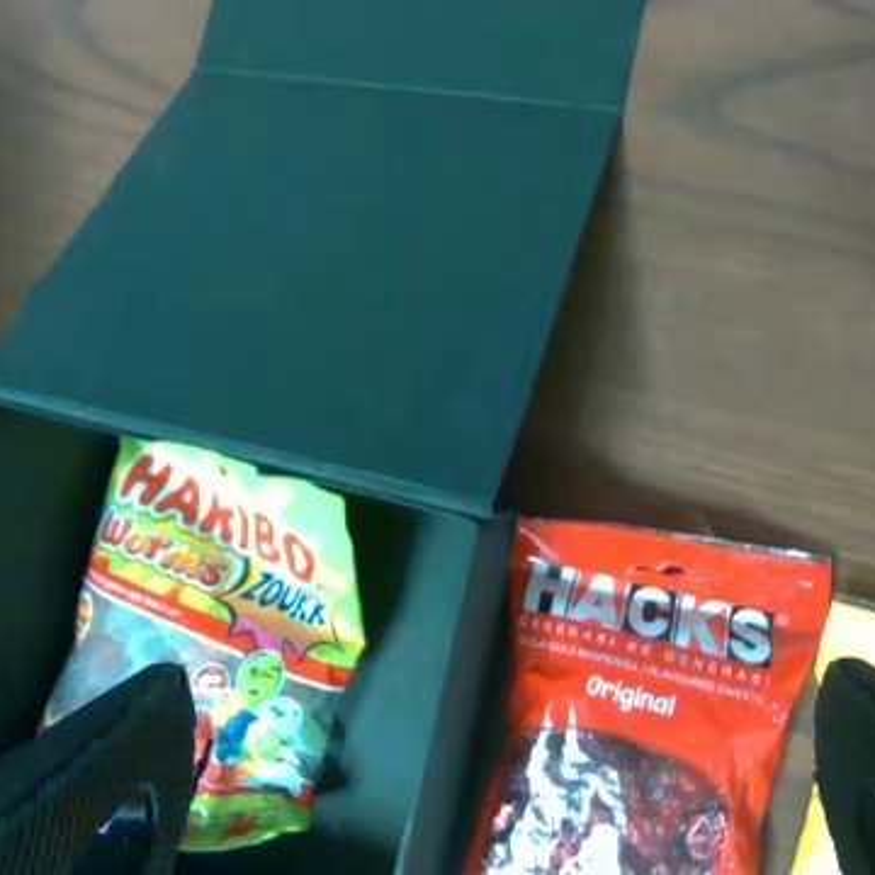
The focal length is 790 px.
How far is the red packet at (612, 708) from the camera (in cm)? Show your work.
Real span ≈ 9.5 cm
Opposite edges: (512, 694), (784, 733)
Span in pixels = sqrt((784 - 512)^2 + (733 - 694)^2) = 275 px
Distance from the camera = focal length * real span / span in pixels = 790 * 9.5 / 275 = 27.3 cm
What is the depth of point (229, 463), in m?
0.33
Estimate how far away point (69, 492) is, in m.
0.35
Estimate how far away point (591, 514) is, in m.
0.31
